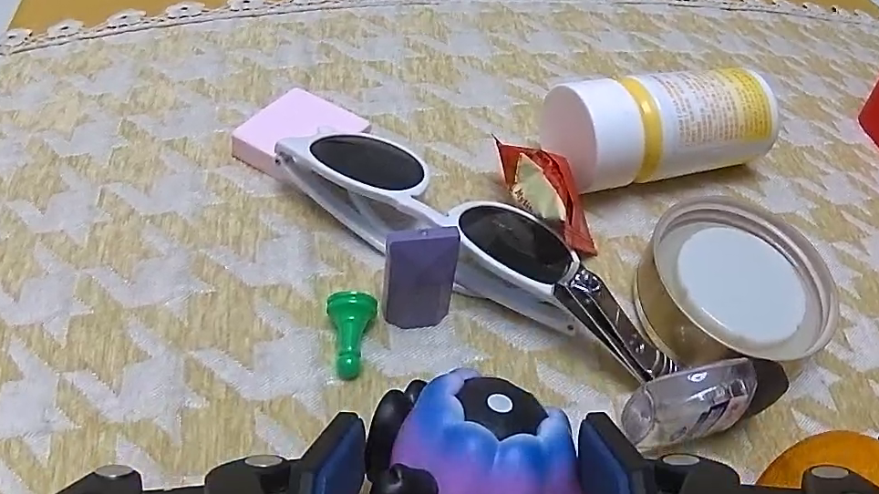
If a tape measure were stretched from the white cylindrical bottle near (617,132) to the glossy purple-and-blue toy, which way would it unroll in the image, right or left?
left
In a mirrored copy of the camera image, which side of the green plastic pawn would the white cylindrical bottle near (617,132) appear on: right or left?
left
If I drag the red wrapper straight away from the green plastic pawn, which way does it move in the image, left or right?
right
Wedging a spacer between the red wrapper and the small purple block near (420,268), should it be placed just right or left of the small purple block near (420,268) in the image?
right
